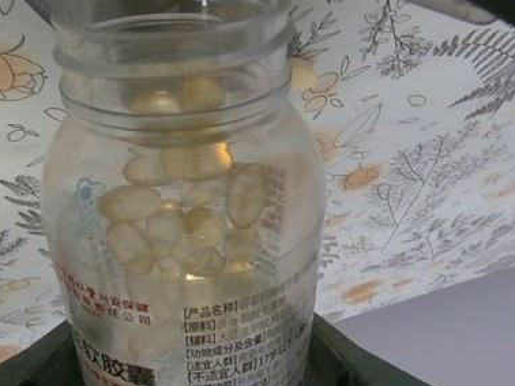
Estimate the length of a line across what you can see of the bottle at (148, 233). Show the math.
Real size ≈ 4.5 cm
Endpoints: (47, 233), (319, 233)
Size in the image = 319 - 47 = 272 px
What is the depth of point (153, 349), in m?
0.09
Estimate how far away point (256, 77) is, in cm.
7.3
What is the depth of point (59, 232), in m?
0.08
